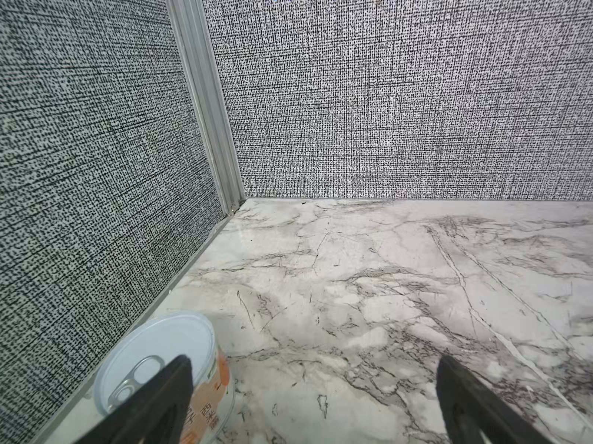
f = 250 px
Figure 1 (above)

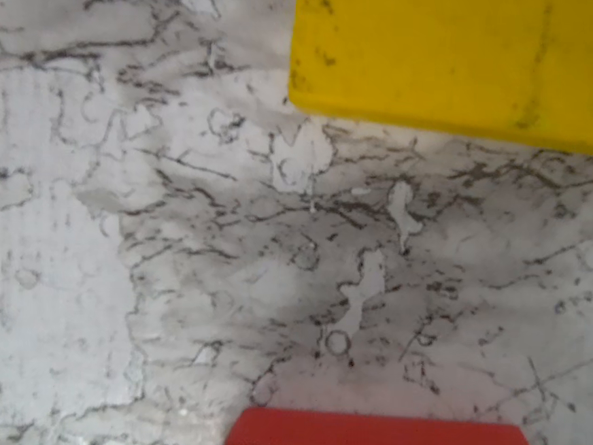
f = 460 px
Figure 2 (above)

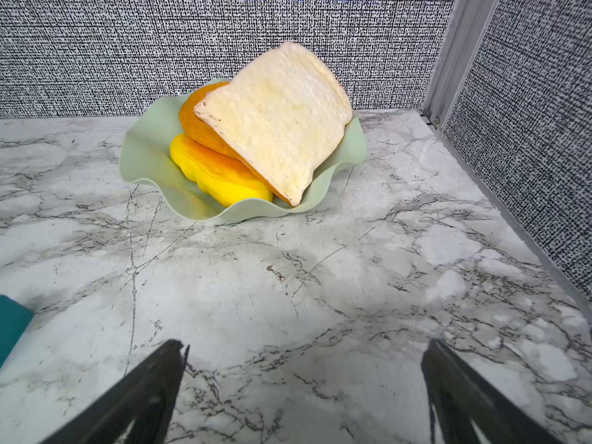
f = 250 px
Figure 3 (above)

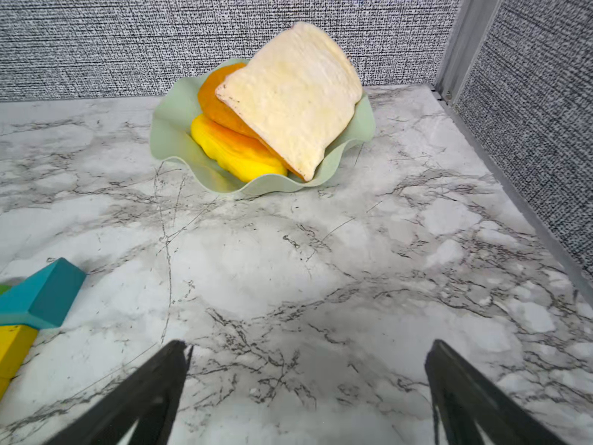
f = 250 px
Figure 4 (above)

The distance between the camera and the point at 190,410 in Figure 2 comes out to 10.7 centimeters.
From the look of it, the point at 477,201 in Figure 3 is 25.8 centimeters from the camera.
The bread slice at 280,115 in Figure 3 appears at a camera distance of 20.5 centimeters.
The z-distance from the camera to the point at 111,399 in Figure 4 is 7.0 centimeters.
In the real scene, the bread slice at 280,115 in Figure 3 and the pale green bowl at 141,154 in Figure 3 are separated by 12.7 centimeters, point to point.
